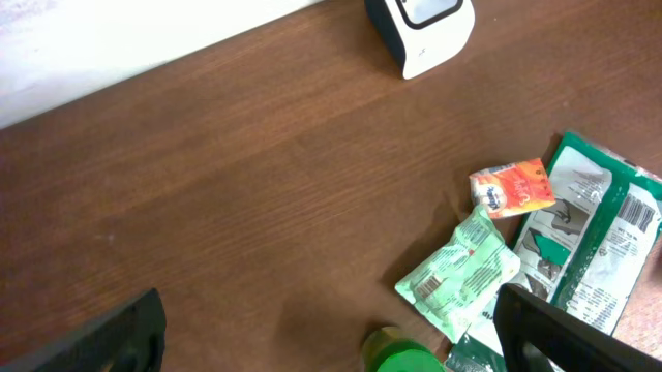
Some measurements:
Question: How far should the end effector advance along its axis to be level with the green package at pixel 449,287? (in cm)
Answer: Approximately 19.0 cm

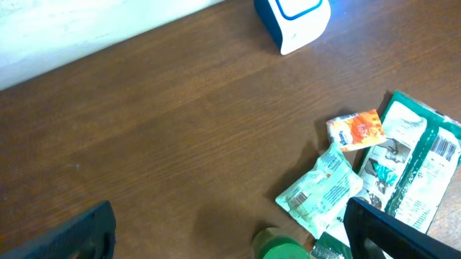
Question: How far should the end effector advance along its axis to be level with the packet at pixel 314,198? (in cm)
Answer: Approximately 19.1 cm

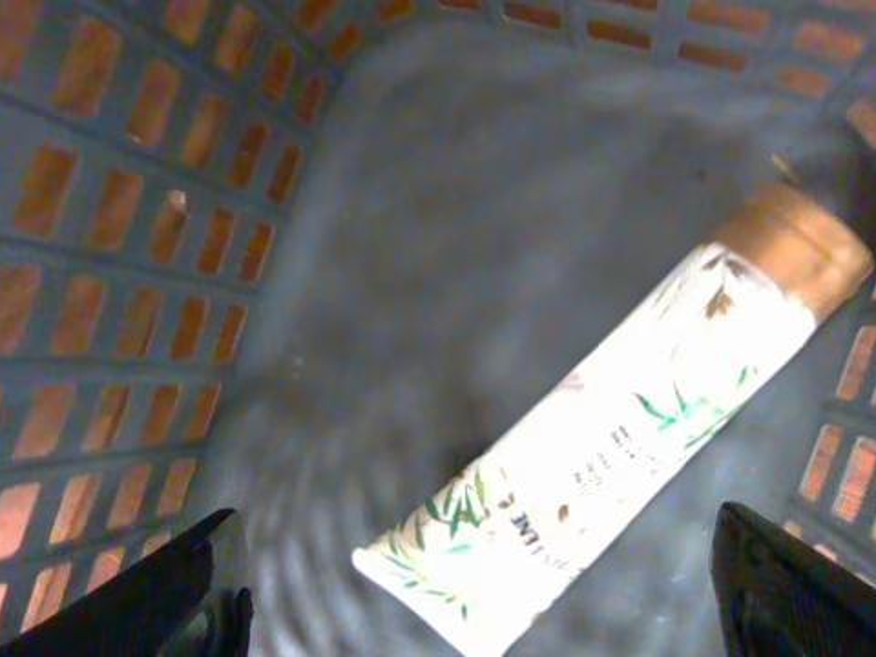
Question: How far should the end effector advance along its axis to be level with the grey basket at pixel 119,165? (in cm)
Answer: Approximately 12.9 cm

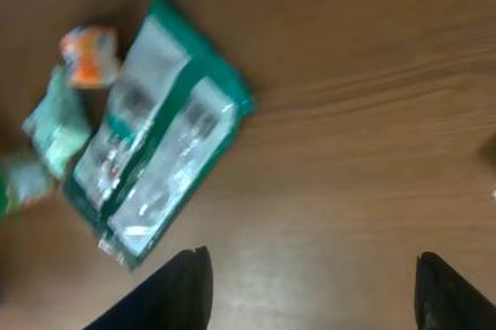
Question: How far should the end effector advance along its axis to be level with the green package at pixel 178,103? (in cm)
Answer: Approximately 26.7 cm

